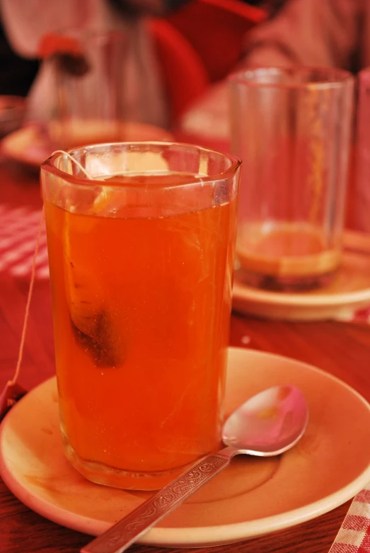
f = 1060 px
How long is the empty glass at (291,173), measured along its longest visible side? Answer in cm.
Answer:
11.6 cm
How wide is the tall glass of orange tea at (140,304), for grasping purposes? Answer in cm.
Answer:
5.9 cm
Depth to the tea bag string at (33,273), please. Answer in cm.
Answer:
37.9 cm
